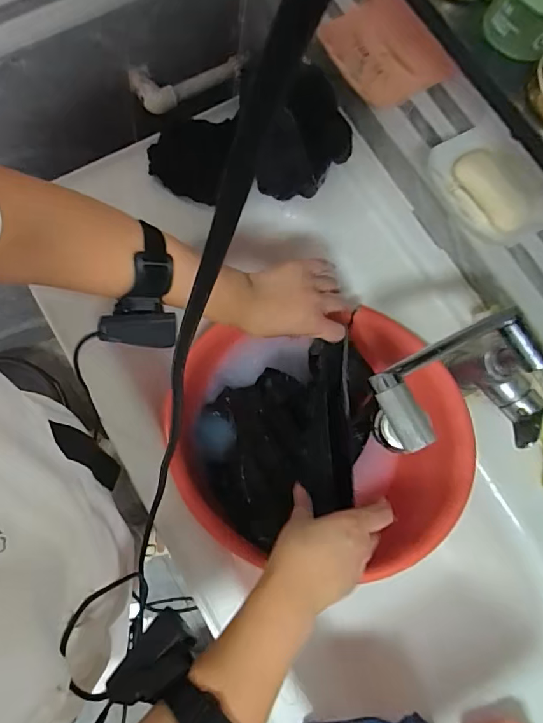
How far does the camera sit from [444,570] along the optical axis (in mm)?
659

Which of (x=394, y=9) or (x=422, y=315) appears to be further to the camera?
(x=422, y=315)

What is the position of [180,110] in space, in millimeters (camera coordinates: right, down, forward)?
(-177, -442, 823)

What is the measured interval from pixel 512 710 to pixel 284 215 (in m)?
0.678

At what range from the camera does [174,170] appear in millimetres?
658

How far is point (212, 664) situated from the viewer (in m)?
0.312

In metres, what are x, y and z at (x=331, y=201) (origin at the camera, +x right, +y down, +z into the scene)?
(0.075, -0.237, 0.736)

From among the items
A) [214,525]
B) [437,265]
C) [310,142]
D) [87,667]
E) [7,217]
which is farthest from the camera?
[437,265]

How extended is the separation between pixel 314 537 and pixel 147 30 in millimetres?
806

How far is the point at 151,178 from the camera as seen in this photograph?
660 millimetres

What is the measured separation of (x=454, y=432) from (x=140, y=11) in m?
0.763

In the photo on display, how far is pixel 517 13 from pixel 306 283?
0.819 ft

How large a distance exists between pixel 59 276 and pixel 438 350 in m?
0.336

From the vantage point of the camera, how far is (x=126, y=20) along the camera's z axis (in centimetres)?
70.5

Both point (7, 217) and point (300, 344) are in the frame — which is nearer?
point (7, 217)

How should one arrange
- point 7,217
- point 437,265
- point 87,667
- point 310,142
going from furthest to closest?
point 437,265 > point 310,142 > point 87,667 > point 7,217

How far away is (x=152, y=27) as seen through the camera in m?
0.748

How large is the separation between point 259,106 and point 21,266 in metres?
0.445

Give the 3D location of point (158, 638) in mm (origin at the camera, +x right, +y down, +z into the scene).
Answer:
(-93, 219, 338)

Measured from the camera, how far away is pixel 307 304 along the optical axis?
19.64 inches

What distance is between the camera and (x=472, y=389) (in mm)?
662

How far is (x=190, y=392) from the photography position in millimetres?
610

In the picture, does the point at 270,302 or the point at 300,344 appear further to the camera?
the point at 300,344
